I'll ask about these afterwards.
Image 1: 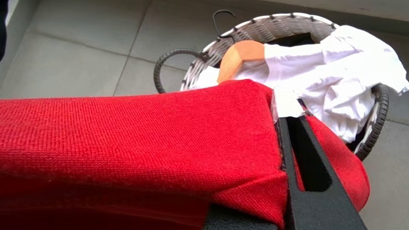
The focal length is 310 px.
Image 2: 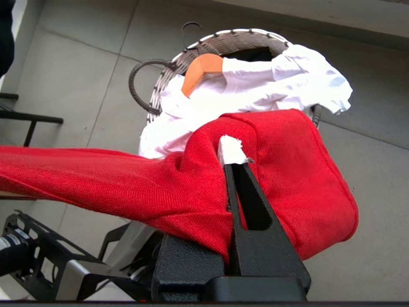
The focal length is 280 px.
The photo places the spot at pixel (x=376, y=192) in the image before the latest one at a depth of 74.6 centimetres.
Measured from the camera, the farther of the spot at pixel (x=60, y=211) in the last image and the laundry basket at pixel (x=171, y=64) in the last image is the spot at pixel (x=60, y=211) in the last image.
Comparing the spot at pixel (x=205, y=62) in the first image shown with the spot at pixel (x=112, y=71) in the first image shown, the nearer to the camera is the spot at pixel (x=205, y=62) in the first image shown.
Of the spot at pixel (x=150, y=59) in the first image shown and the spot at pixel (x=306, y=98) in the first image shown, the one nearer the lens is the spot at pixel (x=306, y=98) in the first image shown.
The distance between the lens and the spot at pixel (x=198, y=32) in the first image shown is 108.1 centimetres.
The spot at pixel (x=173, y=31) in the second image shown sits 105.9 centimetres from the camera.
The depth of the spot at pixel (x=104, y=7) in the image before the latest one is 130.0 centimetres.
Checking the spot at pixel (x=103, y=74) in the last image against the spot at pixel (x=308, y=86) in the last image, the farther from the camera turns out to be the spot at pixel (x=103, y=74) in the last image.
